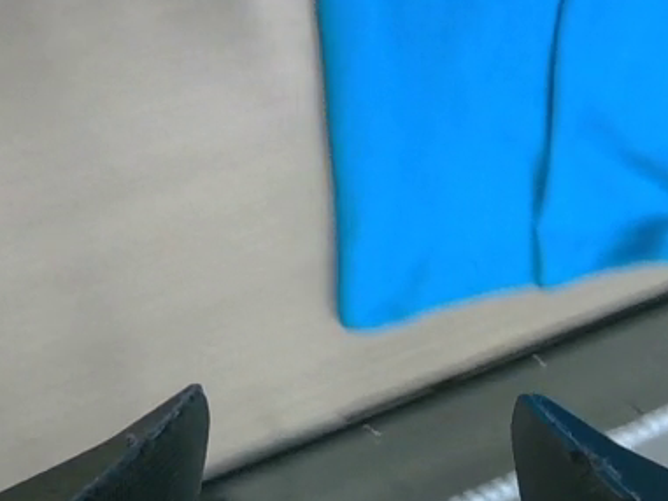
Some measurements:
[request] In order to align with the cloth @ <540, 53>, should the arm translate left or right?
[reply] Right, judging by the image.
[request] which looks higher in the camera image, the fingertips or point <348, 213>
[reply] Point <348, 213> is higher in the camera image.
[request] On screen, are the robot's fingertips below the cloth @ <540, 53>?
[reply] Yes.
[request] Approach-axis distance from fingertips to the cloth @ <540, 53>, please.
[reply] 0.171 m along the approach axis.
